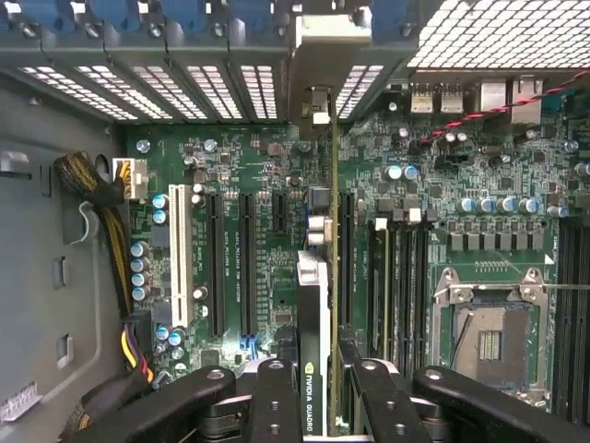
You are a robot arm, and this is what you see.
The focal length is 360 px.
The depth at the spot at pixel column 466, row 293 is 228 millimetres.
Judging by eye, the spot at pixel column 76, row 260 is 184 millimetres from the camera.
The estimated depth of the spot at pixel column 366, row 119 from the camera is 226 millimetres.
